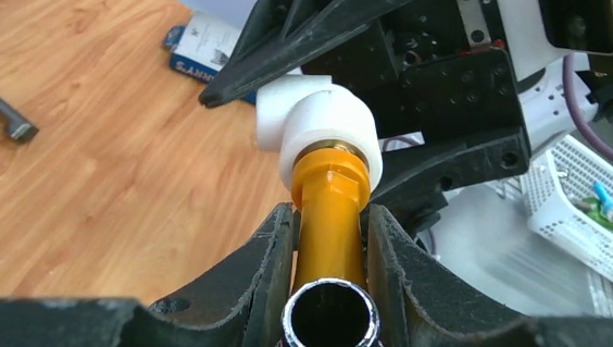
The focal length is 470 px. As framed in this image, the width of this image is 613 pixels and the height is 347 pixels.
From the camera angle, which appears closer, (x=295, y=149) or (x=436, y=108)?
(x=295, y=149)

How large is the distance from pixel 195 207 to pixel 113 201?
0.087 m

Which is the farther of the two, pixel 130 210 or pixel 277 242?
pixel 130 210

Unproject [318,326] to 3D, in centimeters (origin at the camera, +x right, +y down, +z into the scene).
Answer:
(0.3, 3.3, 10.1)

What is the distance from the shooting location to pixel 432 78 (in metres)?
0.219

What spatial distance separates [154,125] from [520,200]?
2.226 feet

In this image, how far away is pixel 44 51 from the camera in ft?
1.905

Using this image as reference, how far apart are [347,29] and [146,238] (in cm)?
38.9

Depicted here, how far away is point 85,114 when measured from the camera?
556 mm

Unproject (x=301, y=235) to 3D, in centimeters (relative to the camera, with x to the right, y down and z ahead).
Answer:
(-0.1, 1.8, 13.6)

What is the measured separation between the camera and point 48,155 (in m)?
0.507

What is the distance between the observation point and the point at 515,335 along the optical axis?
39mm

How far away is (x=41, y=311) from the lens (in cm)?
3.5

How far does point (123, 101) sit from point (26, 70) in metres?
0.107

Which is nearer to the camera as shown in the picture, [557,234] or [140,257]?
[140,257]

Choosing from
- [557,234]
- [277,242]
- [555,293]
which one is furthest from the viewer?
[557,234]

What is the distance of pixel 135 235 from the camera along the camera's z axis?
0.500 meters

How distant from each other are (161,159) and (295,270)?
0.476m

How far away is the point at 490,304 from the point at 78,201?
0.491 metres

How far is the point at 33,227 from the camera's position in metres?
0.458

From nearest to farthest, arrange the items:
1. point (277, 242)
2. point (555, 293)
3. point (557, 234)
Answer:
1. point (277, 242)
2. point (555, 293)
3. point (557, 234)

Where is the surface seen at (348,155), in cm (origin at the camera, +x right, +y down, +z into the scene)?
(1.4, -0.6, 15.5)

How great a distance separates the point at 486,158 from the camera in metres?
0.215
